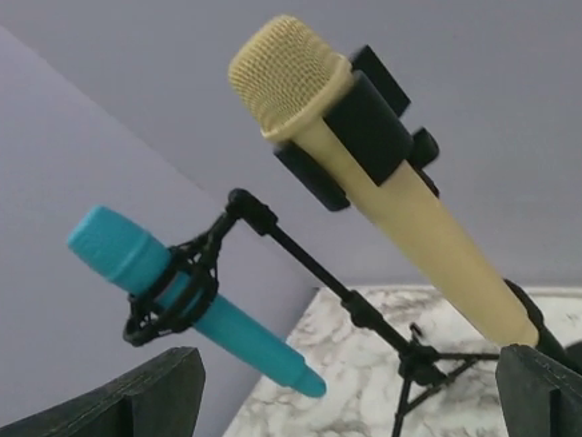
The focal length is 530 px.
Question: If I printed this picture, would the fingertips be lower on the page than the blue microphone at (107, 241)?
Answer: Yes.

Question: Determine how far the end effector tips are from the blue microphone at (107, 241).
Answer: 26.5 centimeters.

